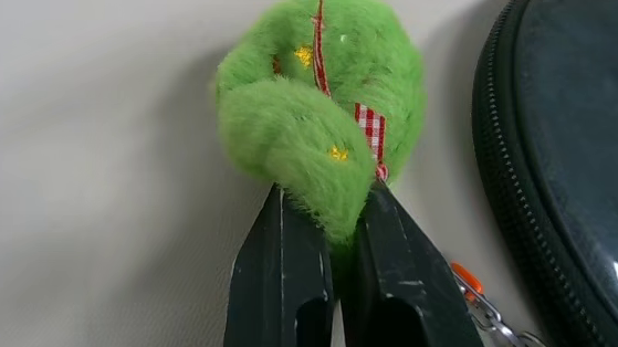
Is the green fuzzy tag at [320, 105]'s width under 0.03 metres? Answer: No
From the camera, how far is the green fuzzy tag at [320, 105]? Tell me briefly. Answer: Looks like 0.083 metres.
